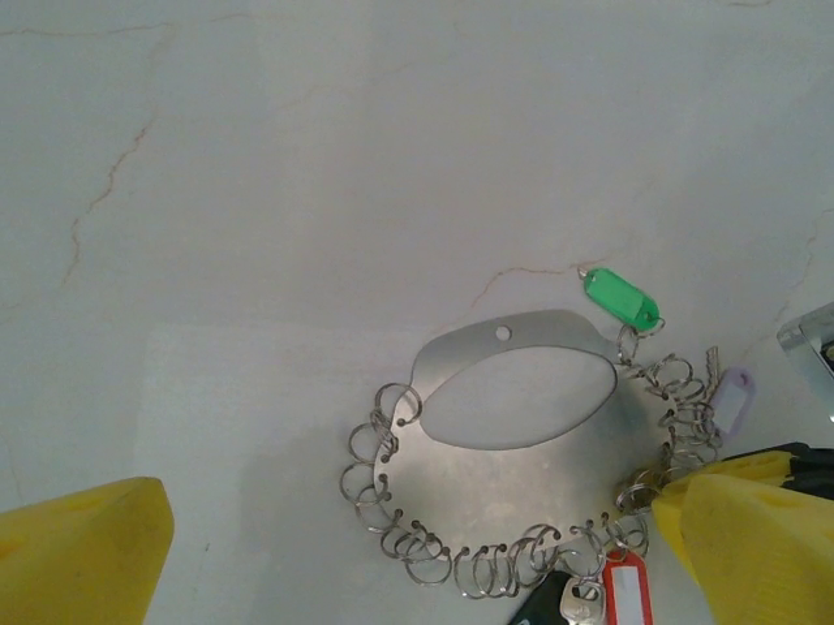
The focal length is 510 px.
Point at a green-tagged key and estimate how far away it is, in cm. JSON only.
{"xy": [620, 297], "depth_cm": 29.6}
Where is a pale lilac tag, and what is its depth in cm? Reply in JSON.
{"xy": [734, 391], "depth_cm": 30.0}
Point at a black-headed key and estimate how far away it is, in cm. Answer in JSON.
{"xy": [547, 606], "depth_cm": 25.0}
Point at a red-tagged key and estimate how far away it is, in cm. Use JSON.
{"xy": [626, 593], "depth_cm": 25.9}
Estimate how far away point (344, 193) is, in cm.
28.7
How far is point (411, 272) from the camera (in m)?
0.283
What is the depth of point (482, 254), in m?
0.293
